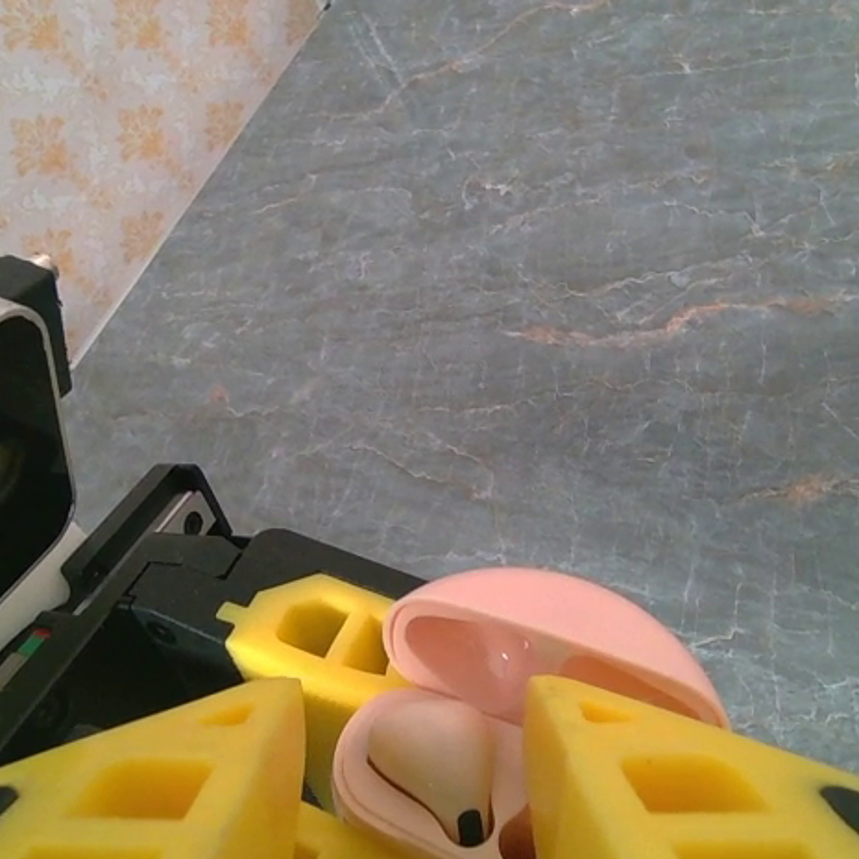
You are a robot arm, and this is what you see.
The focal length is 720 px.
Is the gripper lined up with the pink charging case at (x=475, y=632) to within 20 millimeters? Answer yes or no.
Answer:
yes
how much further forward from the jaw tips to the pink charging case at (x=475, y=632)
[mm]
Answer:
approximately 12 millimeters
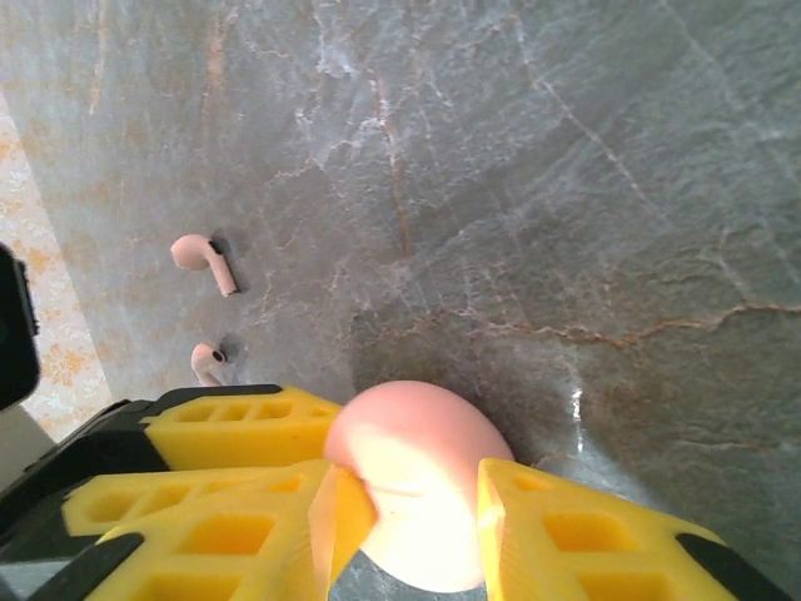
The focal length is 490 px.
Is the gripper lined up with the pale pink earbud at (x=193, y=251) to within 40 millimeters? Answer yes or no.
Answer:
no
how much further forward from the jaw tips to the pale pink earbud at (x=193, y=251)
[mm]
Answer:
approximately 119 millimeters
